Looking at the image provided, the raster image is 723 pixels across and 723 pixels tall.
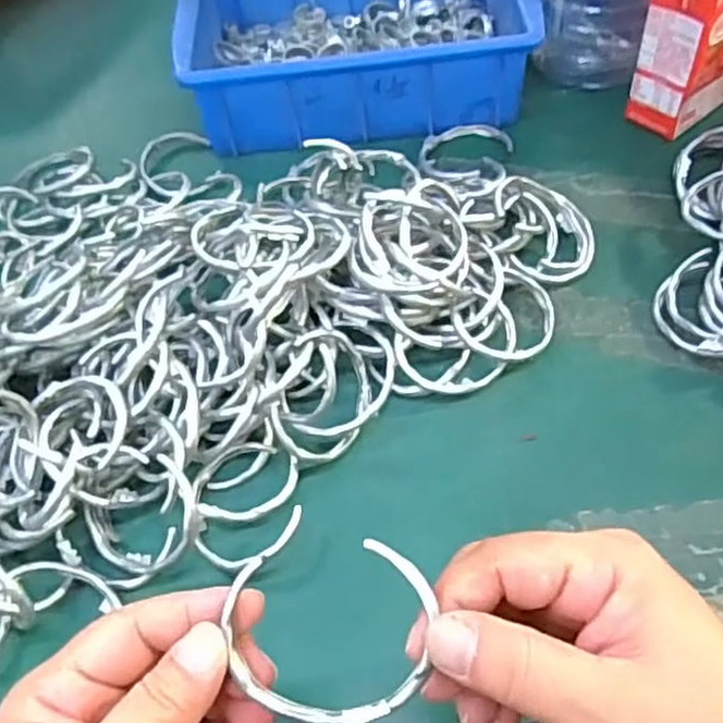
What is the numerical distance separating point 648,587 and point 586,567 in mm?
17

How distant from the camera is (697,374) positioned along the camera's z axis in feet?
1.27

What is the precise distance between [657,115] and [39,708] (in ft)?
1.56

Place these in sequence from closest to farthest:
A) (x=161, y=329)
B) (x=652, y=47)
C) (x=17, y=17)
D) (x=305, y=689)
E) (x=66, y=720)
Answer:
(x=66, y=720), (x=305, y=689), (x=161, y=329), (x=652, y=47), (x=17, y=17)

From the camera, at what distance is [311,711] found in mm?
228

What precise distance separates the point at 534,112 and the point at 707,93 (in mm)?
115

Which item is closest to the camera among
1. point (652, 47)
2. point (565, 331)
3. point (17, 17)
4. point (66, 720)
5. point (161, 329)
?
point (66, 720)

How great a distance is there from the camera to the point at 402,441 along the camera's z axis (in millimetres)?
382

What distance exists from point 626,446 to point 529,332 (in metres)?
0.08

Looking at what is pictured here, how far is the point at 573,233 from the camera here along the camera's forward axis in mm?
446

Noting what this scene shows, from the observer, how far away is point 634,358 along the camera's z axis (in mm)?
392

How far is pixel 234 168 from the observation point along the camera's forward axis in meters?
0.53

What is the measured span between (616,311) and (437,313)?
10.5cm

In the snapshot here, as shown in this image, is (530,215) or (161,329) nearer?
(161,329)

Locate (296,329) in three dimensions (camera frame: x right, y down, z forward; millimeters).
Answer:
(-34, -17, 388)

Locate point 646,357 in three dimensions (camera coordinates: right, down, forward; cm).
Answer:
(15.2, -0.2, 39.2)

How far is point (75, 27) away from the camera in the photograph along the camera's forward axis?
2.130 feet

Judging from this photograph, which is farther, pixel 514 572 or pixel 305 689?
pixel 305 689

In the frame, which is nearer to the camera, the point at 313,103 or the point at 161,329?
the point at 161,329

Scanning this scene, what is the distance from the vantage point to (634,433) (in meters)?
0.37

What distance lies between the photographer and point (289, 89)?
1.574 ft

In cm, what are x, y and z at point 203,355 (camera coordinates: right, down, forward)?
(-8.0, -0.3, 37.1)

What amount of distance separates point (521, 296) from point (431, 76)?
0.545 feet
